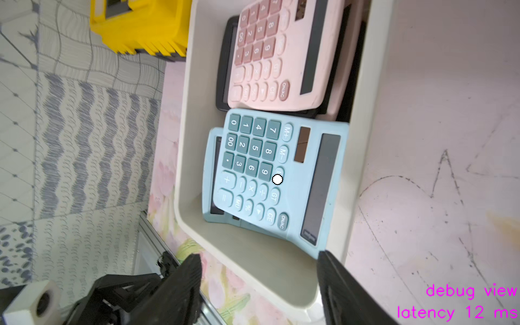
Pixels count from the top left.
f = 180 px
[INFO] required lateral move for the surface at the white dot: Right
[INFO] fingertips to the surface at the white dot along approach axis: 10.0 cm
